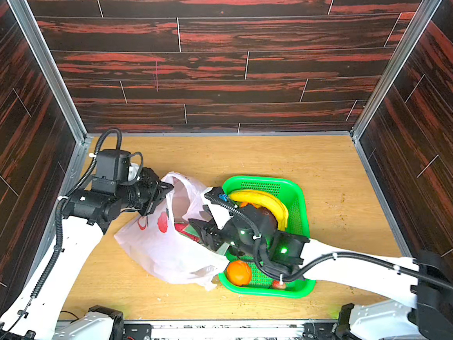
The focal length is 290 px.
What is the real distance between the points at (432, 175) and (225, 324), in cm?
73.3
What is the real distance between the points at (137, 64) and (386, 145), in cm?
94.2
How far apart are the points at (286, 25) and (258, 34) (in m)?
0.09
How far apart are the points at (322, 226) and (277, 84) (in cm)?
52.1
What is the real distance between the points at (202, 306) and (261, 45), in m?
0.81
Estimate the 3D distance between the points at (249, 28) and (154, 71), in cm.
34.8
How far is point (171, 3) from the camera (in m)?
0.82
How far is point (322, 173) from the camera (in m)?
1.10
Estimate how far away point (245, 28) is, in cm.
88.1
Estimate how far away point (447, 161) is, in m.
0.79
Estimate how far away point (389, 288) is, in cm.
45.0
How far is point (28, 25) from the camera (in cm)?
86.6
